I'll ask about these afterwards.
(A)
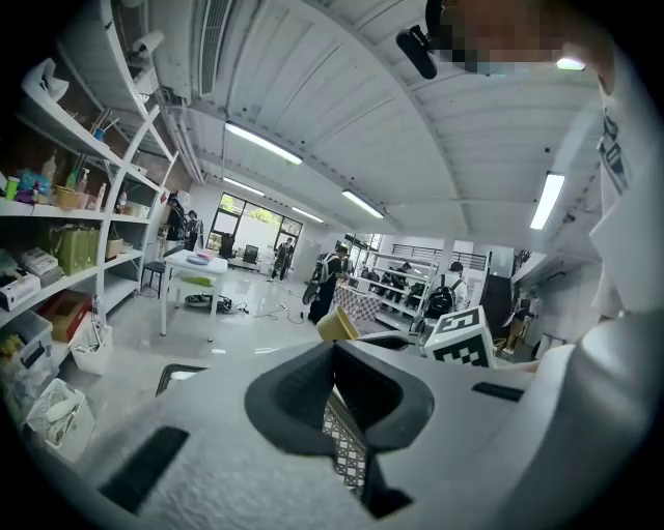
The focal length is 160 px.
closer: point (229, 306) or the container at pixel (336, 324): The container at pixel (336, 324).
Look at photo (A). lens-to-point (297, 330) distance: 236 cm.
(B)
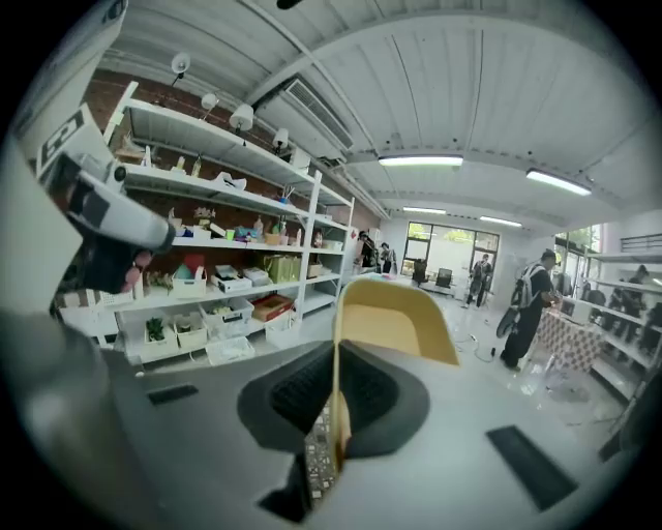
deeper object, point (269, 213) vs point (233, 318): Point (269, 213).
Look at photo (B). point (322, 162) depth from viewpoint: 268 cm.
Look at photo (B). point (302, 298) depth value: 204 cm.
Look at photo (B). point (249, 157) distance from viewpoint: 128 cm.
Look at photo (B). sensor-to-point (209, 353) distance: 97 cm.
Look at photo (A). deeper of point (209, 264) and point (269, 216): Point (269, 216).
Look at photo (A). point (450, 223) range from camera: 328 cm.
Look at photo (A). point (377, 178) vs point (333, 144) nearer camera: Point (333, 144).
